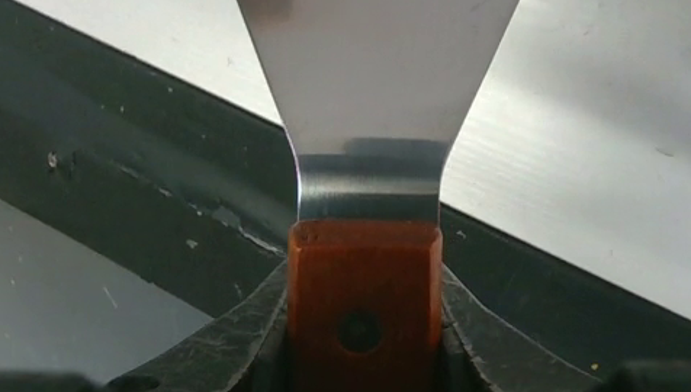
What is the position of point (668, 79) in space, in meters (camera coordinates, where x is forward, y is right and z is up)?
(0.186, 0.099, 0.036)

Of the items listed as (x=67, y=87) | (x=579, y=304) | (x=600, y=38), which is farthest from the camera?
(x=67, y=87)

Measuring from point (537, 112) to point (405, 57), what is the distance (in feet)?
0.41

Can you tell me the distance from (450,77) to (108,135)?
0.835ft

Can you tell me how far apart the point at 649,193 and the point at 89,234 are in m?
0.30

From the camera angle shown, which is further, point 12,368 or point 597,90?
point 12,368

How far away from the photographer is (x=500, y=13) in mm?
97

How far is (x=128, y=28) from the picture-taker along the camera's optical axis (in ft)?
0.90

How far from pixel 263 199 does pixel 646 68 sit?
0.17 metres

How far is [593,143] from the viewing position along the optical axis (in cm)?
20.7

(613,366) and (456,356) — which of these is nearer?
(456,356)

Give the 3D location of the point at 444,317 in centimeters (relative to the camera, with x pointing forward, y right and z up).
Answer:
(10.1, 1.6, -1.9)

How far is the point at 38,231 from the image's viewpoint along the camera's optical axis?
1.275ft

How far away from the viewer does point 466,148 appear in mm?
230

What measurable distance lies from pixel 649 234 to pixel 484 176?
61 mm

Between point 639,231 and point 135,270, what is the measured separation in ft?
0.88

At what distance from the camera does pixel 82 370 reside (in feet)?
1.49

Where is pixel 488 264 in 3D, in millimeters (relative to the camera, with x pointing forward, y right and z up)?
(251, 57, -28)

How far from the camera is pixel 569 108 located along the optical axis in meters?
0.20

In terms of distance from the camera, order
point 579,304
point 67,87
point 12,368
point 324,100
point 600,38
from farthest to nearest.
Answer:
1. point 12,368
2. point 67,87
3. point 579,304
4. point 600,38
5. point 324,100

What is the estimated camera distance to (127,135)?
31.0cm

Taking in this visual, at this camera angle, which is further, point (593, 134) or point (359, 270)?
point (593, 134)

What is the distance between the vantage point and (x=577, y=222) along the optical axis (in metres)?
0.23
